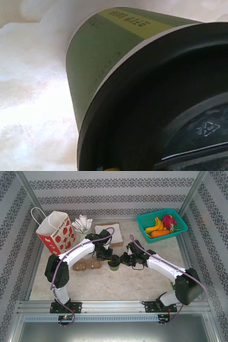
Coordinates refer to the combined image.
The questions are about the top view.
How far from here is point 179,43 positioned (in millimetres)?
81

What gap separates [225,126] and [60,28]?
12.6 centimetres

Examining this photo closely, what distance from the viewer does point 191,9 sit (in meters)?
0.206

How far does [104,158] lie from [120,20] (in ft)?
0.227

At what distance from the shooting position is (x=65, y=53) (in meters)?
0.191

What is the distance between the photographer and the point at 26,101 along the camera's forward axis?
0.643 ft

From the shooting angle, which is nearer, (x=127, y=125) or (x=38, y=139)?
(x=127, y=125)

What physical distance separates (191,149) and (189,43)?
0.031 meters

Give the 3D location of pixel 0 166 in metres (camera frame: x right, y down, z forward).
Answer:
(-0.076, 0.054, 0.208)

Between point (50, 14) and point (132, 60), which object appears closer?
point (132, 60)

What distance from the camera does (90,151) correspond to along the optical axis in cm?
9.3

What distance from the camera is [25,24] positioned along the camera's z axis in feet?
0.580

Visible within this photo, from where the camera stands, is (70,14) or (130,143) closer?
(130,143)

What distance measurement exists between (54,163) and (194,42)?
16.9 cm

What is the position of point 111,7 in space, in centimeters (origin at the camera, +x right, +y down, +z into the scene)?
(-0.1, -4.9, 18.8)

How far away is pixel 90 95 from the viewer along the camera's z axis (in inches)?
4.11

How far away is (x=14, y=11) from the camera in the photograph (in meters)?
0.172

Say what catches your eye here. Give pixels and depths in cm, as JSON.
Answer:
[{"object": "black lid", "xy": [214, 122], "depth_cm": 8.5}]
